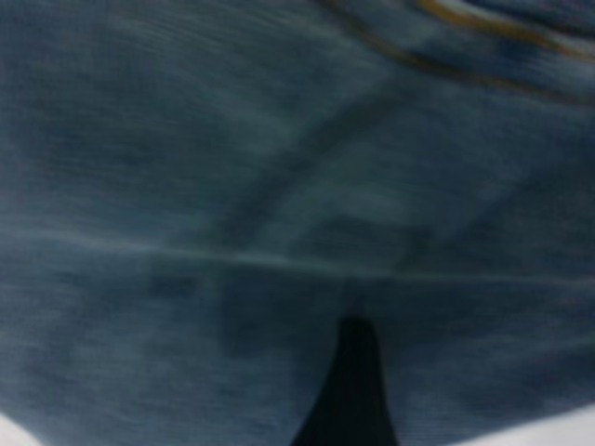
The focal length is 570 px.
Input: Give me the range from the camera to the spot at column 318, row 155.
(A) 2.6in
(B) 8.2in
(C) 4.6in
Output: (C)
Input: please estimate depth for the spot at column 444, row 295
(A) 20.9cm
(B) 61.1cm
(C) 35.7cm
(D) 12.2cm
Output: (D)
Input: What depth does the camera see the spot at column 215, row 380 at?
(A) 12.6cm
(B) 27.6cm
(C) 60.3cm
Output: (A)
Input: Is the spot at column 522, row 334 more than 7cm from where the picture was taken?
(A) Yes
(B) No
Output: (A)
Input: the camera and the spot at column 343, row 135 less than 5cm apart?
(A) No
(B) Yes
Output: (A)
